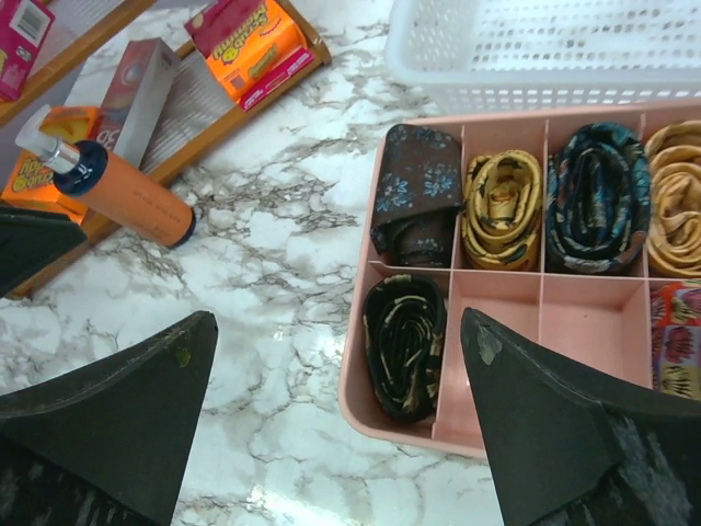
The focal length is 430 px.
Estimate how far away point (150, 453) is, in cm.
10.2
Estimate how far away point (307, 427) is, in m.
0.369
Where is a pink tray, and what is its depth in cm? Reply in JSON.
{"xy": [589, 318], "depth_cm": 32.1}
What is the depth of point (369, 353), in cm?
29.2
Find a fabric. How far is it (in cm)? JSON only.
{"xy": [597, 216], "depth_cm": 29.2}
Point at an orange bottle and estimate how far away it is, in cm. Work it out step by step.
Position in the image: (93, 175)
Endpoints: (23, 126), (185, 241)
Size in the image = sqrt((185 - 23)^2 + (241 - 126)^2) = 199 px
Physical size ≈ 18.1 cm
Distance from the camera = focal length * physical size / size in the image = 430 * 18.1 / 199 = 39.1 cm
